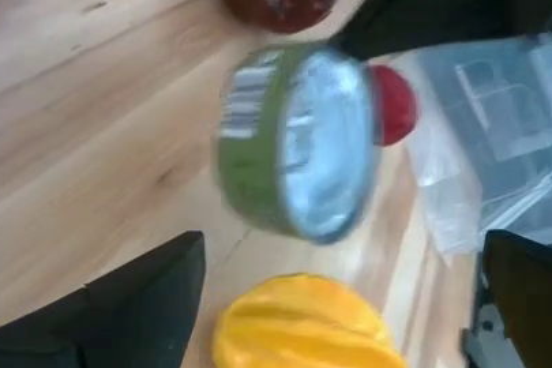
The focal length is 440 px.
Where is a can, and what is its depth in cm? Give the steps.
Pixel: (300, 120)
Endpoints: (287, 235), (310, 44)
Apparent span = √((310 - 287)² + (235 - 44)²) = 192 px
Real span ≈ 7.2 cm
Depth = focal length × real span / apparent span = 440 × 7.2 / 192 = 16.5 cm
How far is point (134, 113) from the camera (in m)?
0.21
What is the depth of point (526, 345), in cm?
9.0
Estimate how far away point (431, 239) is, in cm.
44.6
